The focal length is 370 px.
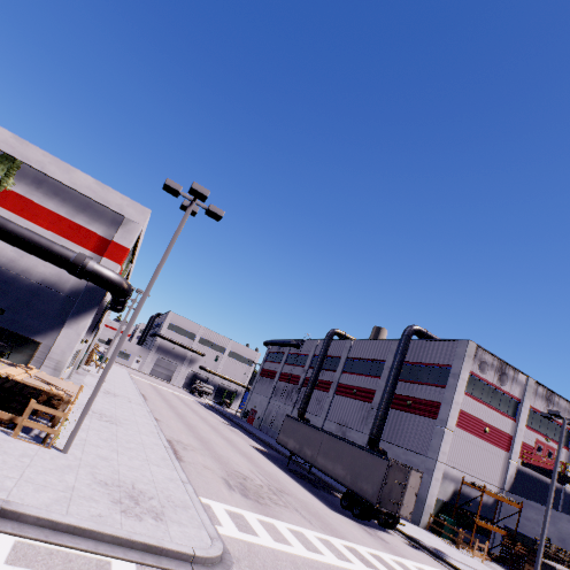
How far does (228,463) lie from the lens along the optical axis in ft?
70.7

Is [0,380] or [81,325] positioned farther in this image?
[81,325]

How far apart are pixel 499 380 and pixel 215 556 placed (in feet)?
101

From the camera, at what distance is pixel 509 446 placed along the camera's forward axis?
1243 inches

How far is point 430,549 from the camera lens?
20.2m

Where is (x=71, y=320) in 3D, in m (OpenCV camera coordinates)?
(-10.54, 1.79, 17.62)

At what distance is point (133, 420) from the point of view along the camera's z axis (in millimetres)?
21194

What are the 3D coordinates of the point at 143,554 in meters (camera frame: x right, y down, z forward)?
(-3.16, 6.02, 7.68)

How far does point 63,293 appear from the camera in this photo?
702 inches

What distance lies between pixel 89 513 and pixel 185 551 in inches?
95.5

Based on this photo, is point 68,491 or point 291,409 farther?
point 291,409

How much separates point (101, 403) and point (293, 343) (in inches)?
1452

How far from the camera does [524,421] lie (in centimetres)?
3247

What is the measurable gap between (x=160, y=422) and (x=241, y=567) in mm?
18730

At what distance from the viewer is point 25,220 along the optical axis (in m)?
17.6

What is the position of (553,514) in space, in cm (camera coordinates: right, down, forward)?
(1972, 1701, 2699)

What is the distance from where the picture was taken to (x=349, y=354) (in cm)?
4432

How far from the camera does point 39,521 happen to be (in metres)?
7.06

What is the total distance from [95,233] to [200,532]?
1521cm

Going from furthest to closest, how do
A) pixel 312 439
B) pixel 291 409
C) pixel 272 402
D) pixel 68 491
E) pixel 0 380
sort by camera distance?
pixel 272 402
pixel 291 409
pixel 312 439
pixel 0 380
pixel 68 491

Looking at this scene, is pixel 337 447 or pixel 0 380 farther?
pixel 337 447

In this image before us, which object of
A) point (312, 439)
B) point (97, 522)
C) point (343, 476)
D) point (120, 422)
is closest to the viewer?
point (97, 522)

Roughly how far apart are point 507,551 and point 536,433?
10874 millimetres
